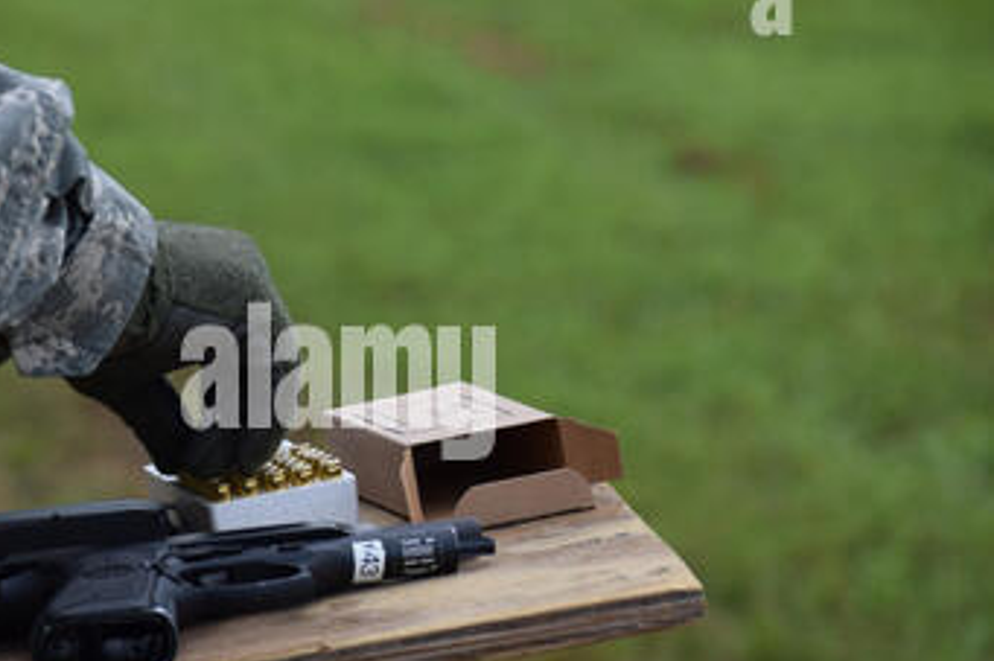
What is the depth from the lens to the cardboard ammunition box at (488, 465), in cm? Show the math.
Opposite edges: (322, 443), (622, 465)
Actual span across the view ≈ 15.3 cm
Apparent span = √((622 − 322)² + (465 − 443)²) = 301 px
Focal length ≈ 5940 px
Distance = focal length × actual span ÷ apparent span = 5940 × 15.3 ÷ 301 = 301.9 cm
